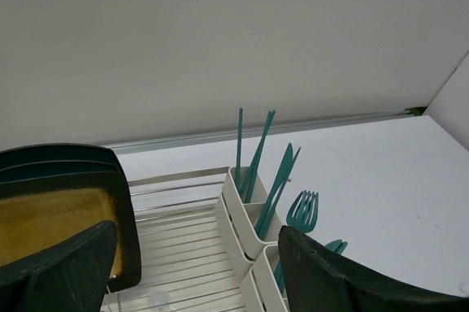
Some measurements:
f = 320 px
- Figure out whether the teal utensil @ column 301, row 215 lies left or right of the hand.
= right
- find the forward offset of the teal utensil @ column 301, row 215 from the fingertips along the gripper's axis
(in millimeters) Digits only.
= 126
